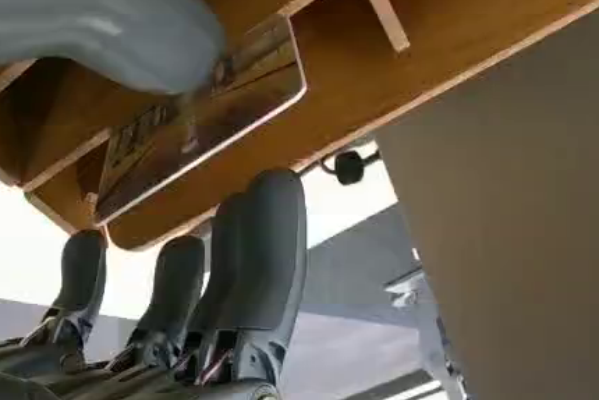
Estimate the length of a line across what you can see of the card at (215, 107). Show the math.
True span ≈ 5.5 cm
Edges: (94, 193), (297, 50)
Apparent span = √((297 - 94)² + (193 - 50)²) = 248 px
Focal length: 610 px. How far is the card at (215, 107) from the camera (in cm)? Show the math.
Depth = focal length × true span / apparent span = 610 × 5.5 / 248 = 13.5 cm
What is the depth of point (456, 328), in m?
0.267
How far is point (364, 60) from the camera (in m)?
0.152
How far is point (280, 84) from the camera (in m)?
0.116
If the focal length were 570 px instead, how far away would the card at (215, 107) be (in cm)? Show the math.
Depth = focal length × true span / apparent span = 570 × 5.5 / 248 = 12.6 cm
